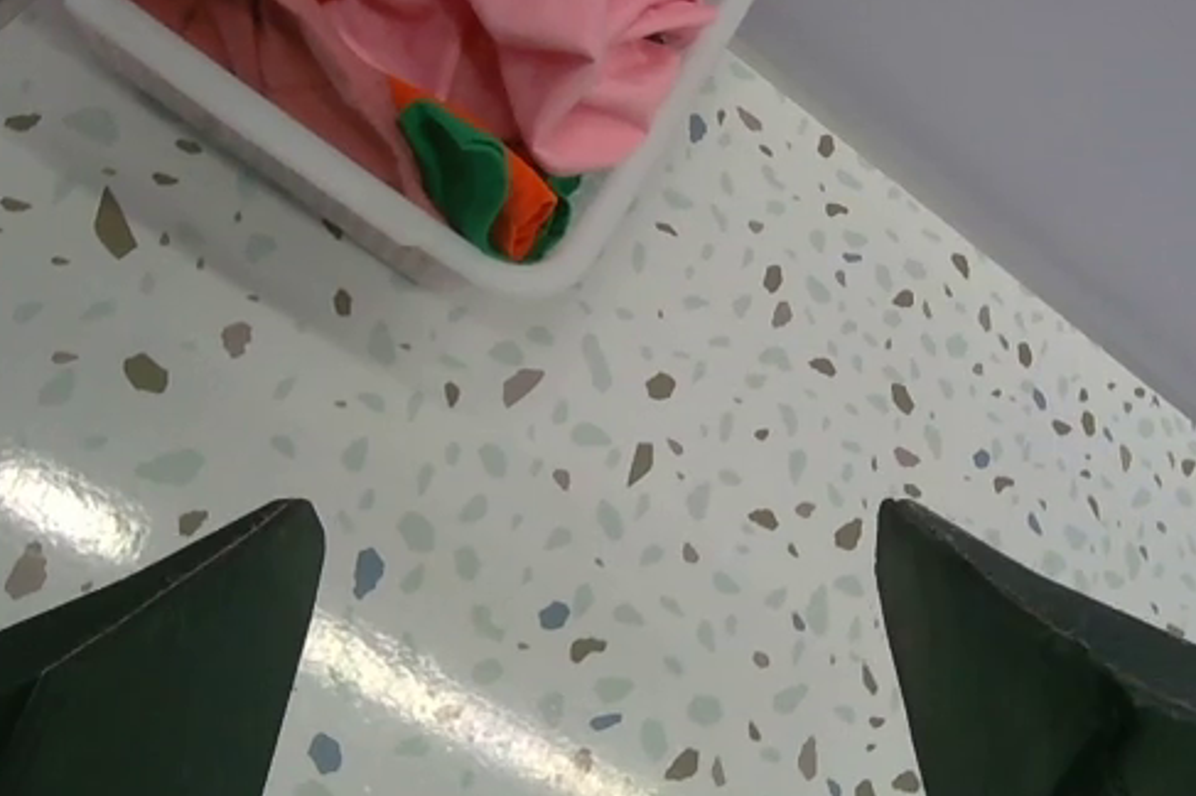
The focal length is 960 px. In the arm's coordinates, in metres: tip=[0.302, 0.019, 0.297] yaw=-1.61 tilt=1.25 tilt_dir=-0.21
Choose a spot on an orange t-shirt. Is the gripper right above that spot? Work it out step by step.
Orange t-shirt: pixel (526, 214)
Where the gripper would land: (287, 651)
Offset right in the picture ≈ 0.048 m
Offset up in the picture ≈ 0.152 m
Picture right, in the arm's axes = (cos(yaw), sin(yaw)) = (cos(-1.61), sin(-1.61)) = (-0.039, -0.999)
Picture up, in the arm's axes = (-sin(yaw), cos(yaw)) = (0.999, -0.039)
Move = offset right · picture right + offset up · picture up = 0.048 · (-0.039, -0.999) + 0.152 · (0.999, -0.039) = (0.150, -0.054) m
Target = tip + move = (0.302, 0.019) + (0.150, -0.054) = (0.452, -0.035) m
Length of the move = √(0.150² + (-0.054)²) = 0.159 m
Lined up (within 0.02 m)? 0.159 ≥ 0.02, so no
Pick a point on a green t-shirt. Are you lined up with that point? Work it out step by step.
Green t-shirt: pixel (445, 151)
Where the gripper would land: (287, 651)
Offset right in the picture ≈ 0.012 m
Offset up in the picture ≈ 0.161 m
Picture right, in the arm's axes = (cos(yaw), sin(yaw)) = (cos(-1.61), sin(-1.61)) = (-0.039, -0.999)
Picture up, in the arm's axes = (-sin(yaw), cos(yaw)) = (0.999, -0.039)
Move = offset right · picture right + offset up · picture up = 0.012 · (-0.039, -0.999) + 0.161 · (0.999, -0.039) = (0.160, -0.018) m
Target = tip + move = (0.302, 0.019) + (0.160, -0.018) = (0.462, 0.001) m
Length of the move = √(0.160² + (-0.018)²) = 0.161 m
Lined up (within 0.02 m)? 0.161 ≥ 0.02, so no
